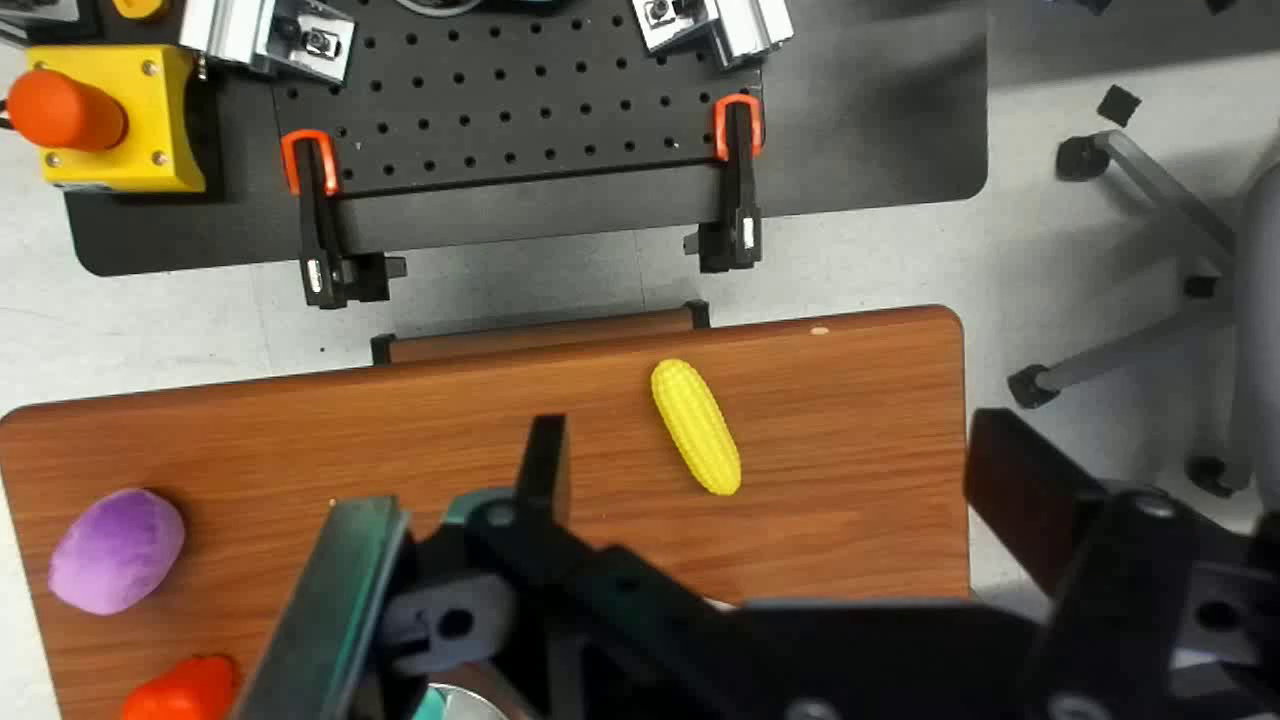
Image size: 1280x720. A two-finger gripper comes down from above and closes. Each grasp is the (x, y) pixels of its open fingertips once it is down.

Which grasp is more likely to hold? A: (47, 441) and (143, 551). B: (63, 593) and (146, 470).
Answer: B

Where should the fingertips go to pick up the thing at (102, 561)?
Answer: [[79, 493], [174, 598]]

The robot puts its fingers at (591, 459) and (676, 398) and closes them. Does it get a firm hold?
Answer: No

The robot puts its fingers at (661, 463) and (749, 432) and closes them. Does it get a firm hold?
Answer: Yes

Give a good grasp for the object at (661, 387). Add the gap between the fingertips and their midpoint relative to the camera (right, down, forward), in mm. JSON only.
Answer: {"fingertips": [[655, 441], [732, 402]], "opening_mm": 54, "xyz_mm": [31, 37, 459]}

